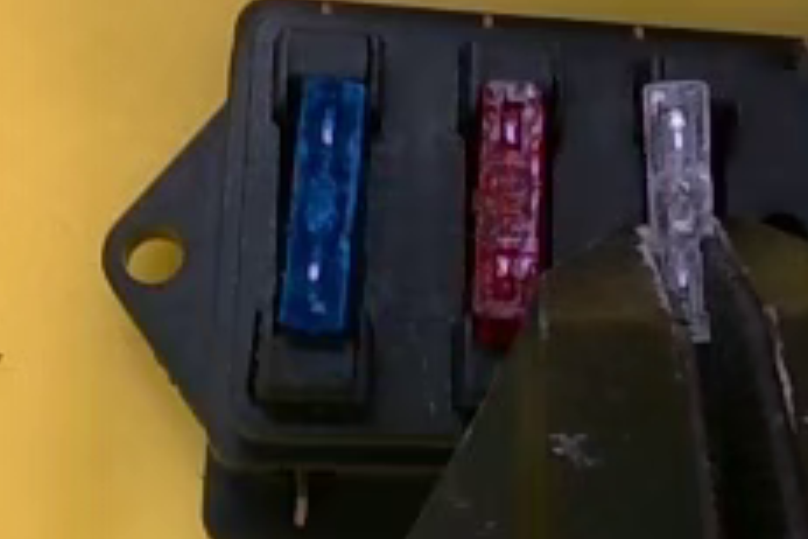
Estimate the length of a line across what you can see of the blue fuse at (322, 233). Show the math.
Real size: about 2.1 cm
Edges: (312, 338), (337, 77)
Apparent size = sqrt((337 - 312)^2 + (338 - 77)^2) = 262 px
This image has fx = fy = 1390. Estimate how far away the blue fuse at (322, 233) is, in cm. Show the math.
Distance = focal length * real size / apparent size = 1390 * 2.1 / 262 = 11.1 cm
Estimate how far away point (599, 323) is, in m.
0.078
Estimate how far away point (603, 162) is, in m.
0.115
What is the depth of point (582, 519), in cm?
6.4
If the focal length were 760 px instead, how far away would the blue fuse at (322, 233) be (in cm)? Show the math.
Distance = focal length * real size / apparent size = 760 * 2.1 / 262 = 6.1 cm
